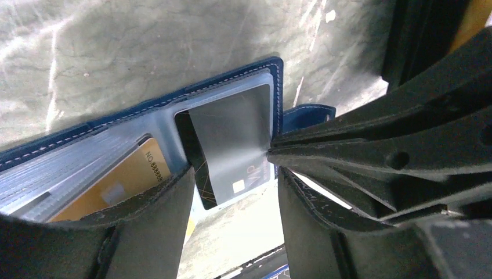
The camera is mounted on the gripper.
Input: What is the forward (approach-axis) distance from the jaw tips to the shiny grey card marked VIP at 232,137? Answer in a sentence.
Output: To be level with the shiny grey card marked VIP at 232,137, the gripper must still advance 0.016 m.
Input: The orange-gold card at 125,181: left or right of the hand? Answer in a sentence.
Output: The lateral correction needed for the orange-gold card at 125,181 is to the left.
